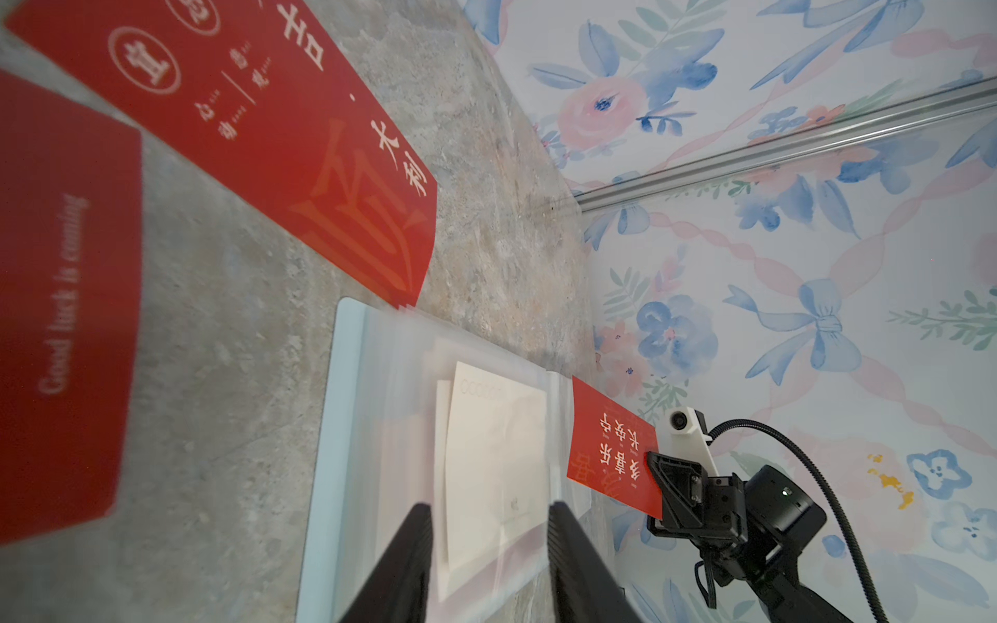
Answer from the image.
How far the fingers are from the album located at (346, 431)? Answer: 3.0 inches.
